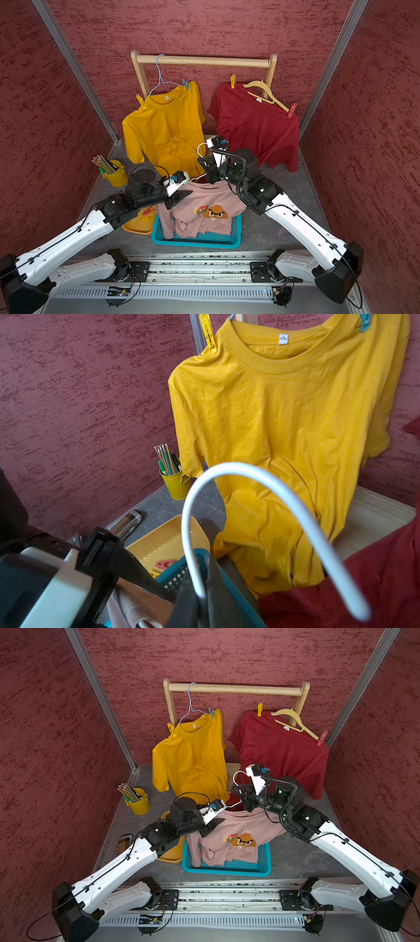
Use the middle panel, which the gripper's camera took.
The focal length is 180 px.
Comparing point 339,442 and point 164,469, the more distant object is point 164,469.
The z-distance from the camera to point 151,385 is 624 millimetres.
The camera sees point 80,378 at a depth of 487 millimetres.
